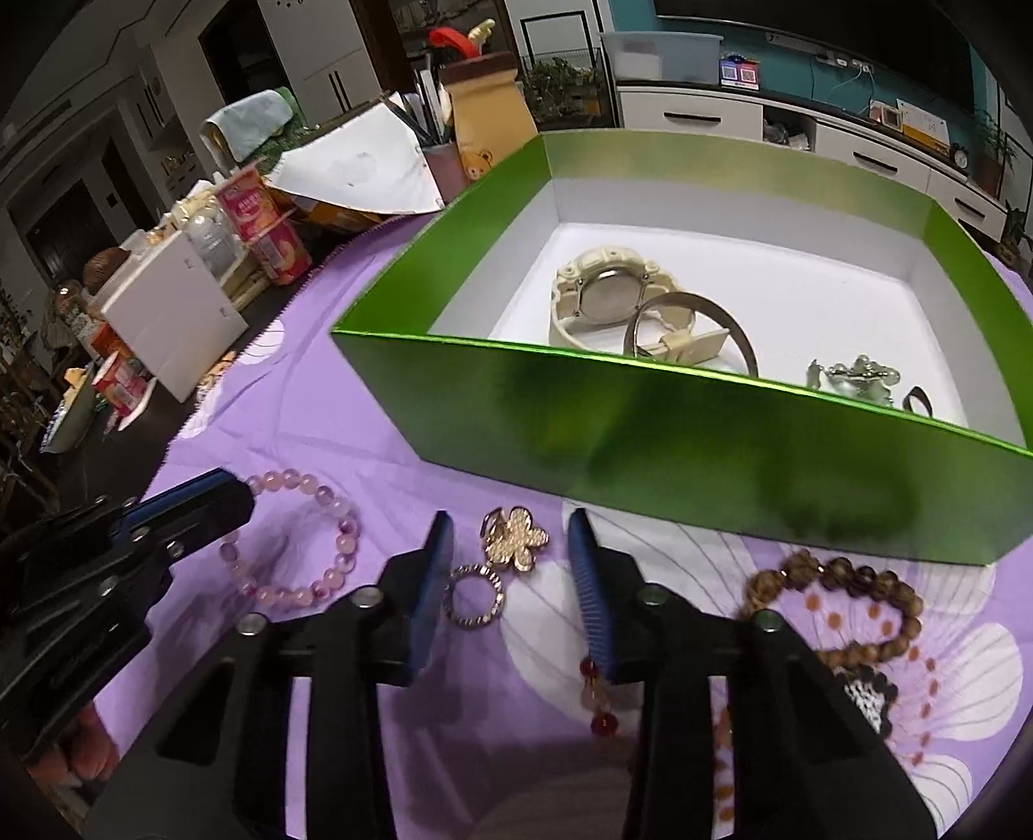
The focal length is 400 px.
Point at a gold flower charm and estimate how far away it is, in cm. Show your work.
Position in the image: (511, 537)
Endpoints: (509, 563), (519, 507)
Span in the image = sqrt((519 - 509)^2 + (563 - 507)^2) = 57 px
True span: about 1.9 cm
Distance from the camera = focal length * true span / span in the image = 400 * 1.9 / 57 = 13.3 cm
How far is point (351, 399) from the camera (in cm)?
19.7
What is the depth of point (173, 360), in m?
0.24
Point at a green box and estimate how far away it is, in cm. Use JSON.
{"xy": [769, 459], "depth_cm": 7.9}
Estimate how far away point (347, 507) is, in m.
0.16
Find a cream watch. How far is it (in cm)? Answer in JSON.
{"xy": [600, 290], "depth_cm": 16.4}
